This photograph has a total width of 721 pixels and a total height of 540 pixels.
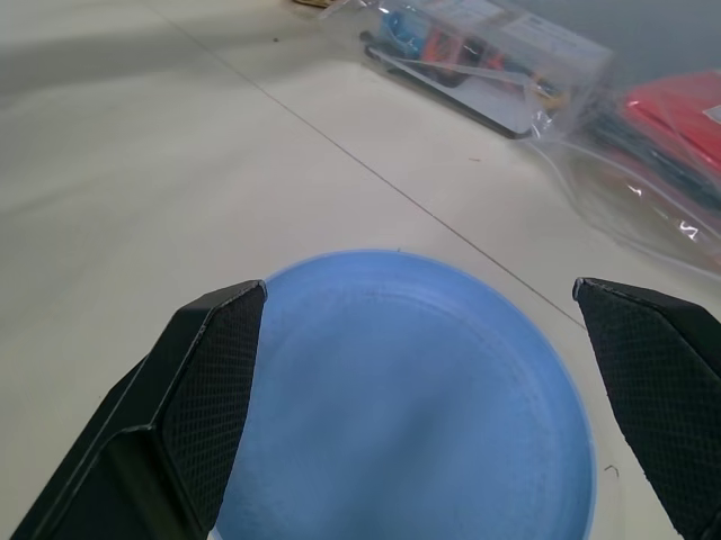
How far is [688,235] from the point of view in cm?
37.2

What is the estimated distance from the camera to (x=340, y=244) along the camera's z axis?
31.7cm

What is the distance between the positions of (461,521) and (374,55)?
48.1 cm

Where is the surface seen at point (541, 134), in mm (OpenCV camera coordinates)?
(183, -133, 435)

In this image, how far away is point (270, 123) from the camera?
16.18 inches

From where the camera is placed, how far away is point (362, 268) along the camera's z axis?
0.911 feet

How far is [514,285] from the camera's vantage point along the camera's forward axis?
0.322 metres

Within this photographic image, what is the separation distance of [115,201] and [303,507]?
236 millimetres

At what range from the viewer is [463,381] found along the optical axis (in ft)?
0.819

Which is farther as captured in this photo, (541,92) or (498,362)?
(541,92)

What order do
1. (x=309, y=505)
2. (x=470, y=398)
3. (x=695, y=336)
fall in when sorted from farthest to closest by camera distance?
1. (x=470, y=398)
2. (x=309, y=505)
3. (x=695, y=336)

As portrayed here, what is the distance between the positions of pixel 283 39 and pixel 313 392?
0.457 meters

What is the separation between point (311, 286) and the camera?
26.7 cm

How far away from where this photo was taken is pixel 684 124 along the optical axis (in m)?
0.418

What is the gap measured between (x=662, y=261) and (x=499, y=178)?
154mm

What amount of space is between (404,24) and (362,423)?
0.446 meters

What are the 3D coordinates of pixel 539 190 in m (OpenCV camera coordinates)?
(0.172, -0.074, 0.412)

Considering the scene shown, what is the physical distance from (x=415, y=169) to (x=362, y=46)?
0.217 m

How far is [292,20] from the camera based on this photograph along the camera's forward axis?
56.5 cm

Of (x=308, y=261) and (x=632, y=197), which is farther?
(x=632, y=197)

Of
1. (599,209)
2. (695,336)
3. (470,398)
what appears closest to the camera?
(695,336)

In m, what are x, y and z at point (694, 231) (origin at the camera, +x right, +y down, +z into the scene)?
(0.288, -0.033, 0.373)

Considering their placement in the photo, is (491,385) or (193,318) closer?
(193,318)
